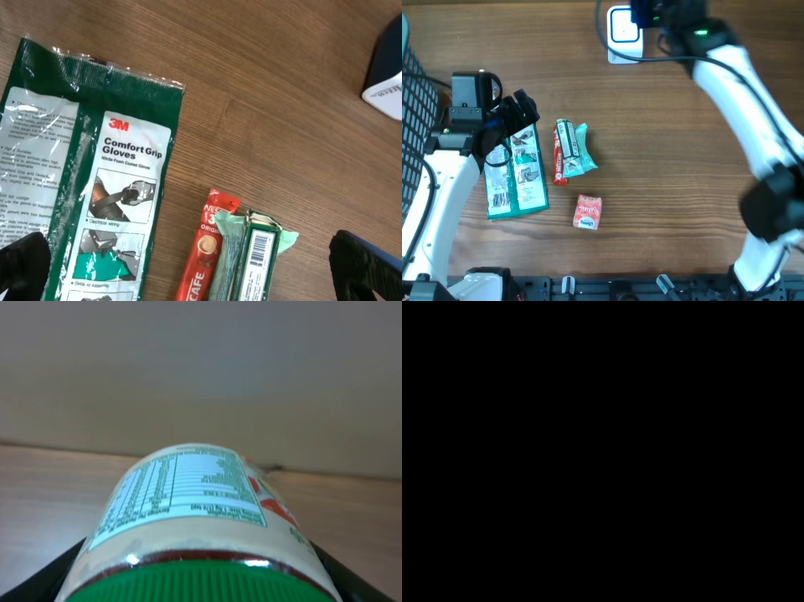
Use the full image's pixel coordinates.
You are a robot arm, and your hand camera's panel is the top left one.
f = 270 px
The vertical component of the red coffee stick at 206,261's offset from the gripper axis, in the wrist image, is 128 mm down.
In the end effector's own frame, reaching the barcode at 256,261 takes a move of 48 mm right, 89 mm down and 74 mm forward.
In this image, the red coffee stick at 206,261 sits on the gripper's right.
